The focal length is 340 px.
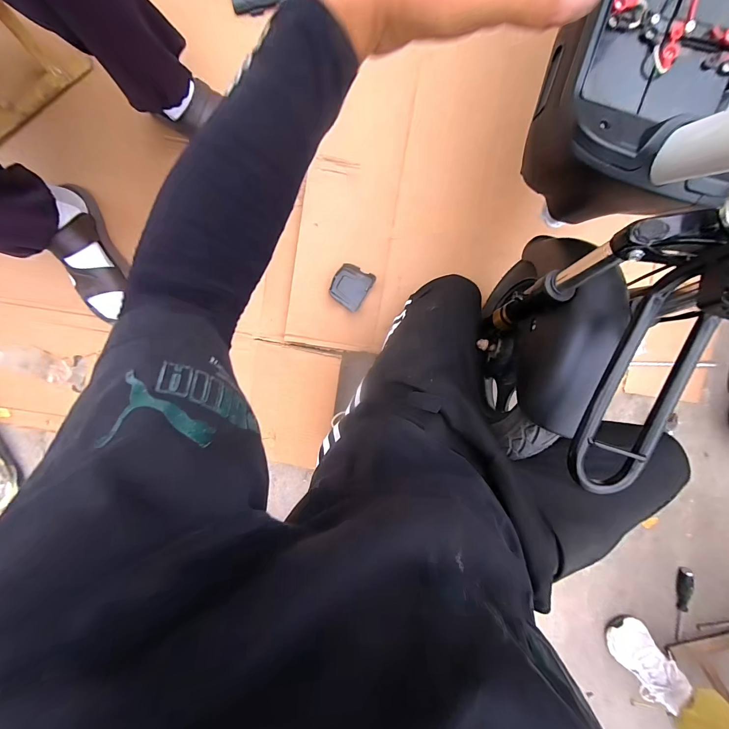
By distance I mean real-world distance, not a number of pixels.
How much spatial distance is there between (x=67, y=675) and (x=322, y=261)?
27.48 inches

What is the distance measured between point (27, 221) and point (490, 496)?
3.035 feet

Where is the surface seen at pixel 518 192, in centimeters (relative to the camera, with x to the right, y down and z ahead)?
(34.8, -38.7, 76.3)

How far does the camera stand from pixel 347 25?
197 millimetres

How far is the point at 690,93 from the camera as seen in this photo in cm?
45.1

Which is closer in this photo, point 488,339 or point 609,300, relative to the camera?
point 609,300

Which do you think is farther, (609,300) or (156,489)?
(609,300)

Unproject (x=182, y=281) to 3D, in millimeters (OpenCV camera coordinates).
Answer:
(-115, -53, 214)

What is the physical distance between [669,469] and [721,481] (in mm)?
487

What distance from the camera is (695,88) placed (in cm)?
45.0

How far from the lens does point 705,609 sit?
2.862ft

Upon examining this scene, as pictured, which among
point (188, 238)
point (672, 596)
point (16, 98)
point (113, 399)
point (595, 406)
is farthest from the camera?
point (672, 596)

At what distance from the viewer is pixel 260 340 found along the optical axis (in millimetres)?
763

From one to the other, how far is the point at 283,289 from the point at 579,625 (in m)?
1.14

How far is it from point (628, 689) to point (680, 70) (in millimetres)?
1348

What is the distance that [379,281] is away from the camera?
2.427ft

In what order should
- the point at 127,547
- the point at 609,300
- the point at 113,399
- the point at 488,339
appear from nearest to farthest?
1. the point at 127,547
2. the point at 113,399
3. the point at 609,300
4. the point at 488,339

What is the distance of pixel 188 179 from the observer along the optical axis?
20.7 cm

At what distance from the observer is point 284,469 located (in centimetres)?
80.9

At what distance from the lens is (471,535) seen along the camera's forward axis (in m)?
0.46

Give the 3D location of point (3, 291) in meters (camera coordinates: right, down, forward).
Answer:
(-0.827, -0.168, 0.776)

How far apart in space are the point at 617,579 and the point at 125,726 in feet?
3.67

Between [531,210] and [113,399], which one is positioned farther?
[531,210]
